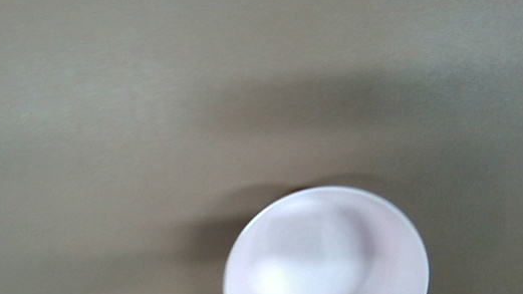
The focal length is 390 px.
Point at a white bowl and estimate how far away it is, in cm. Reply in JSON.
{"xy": [332, 256], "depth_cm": 26.1}
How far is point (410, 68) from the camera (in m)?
0.237
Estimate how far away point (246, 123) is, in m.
0.245
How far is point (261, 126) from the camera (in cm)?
24.6
